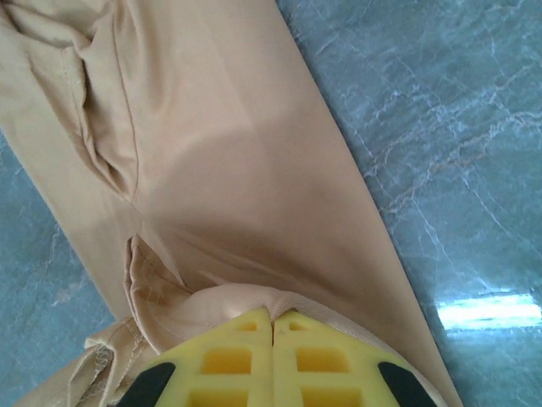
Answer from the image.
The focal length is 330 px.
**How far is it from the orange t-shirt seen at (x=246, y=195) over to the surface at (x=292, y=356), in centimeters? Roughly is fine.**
11

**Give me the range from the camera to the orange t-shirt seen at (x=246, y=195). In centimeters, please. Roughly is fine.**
17

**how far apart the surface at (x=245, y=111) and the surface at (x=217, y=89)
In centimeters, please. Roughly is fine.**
2

